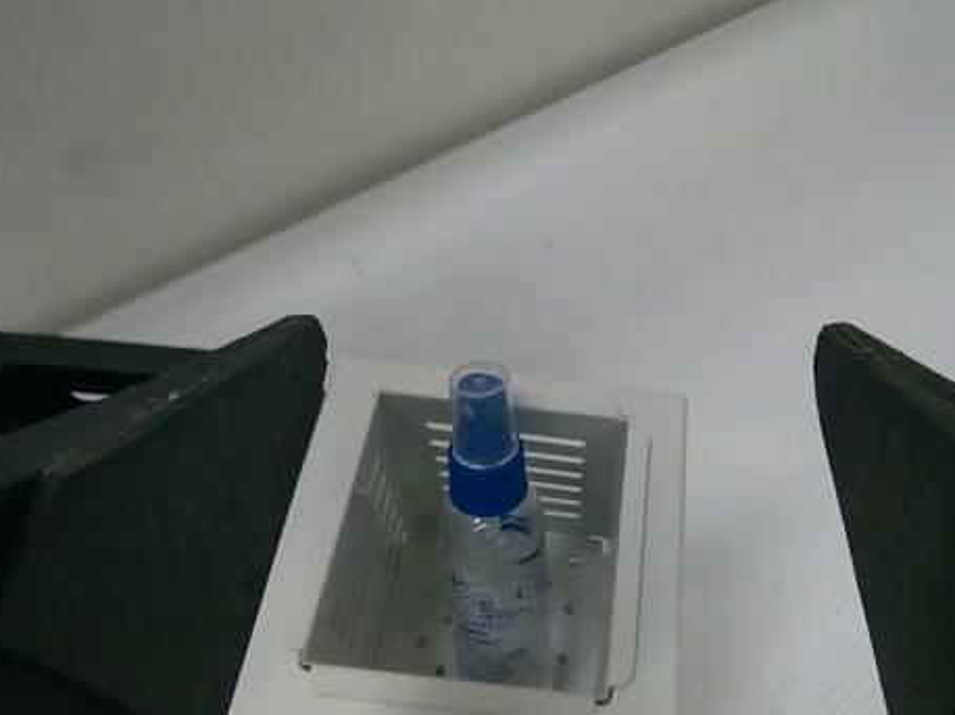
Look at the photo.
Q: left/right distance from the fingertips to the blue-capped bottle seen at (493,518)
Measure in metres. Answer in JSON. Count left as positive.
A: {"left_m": 0.023}
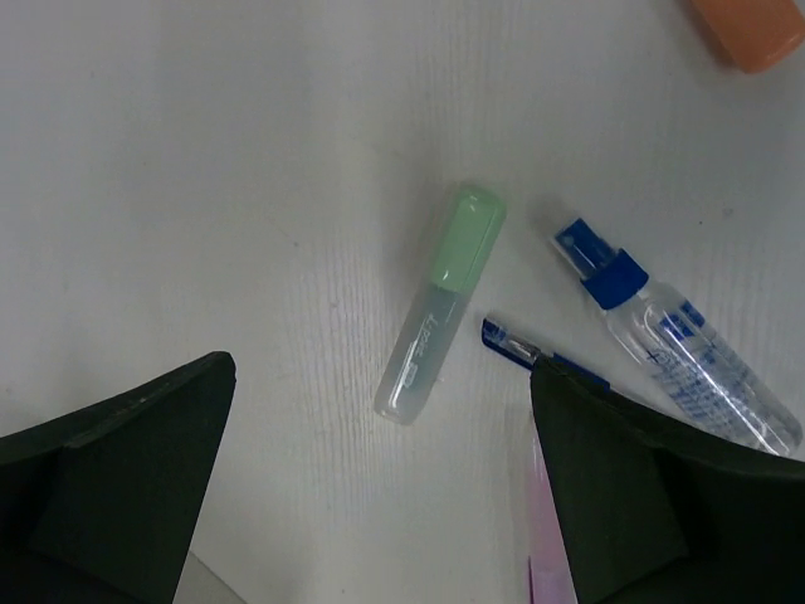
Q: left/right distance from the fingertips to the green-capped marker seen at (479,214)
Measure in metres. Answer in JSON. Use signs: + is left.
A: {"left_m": -0.042}
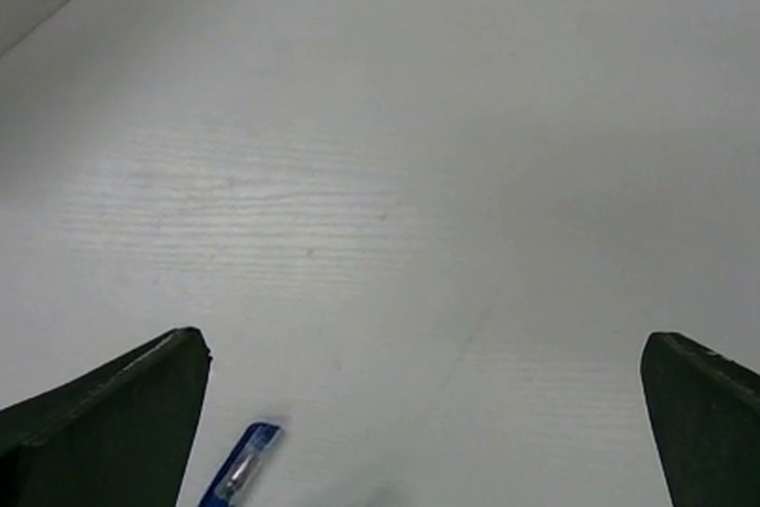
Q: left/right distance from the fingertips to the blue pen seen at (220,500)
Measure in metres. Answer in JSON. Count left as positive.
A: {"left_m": 0.080}
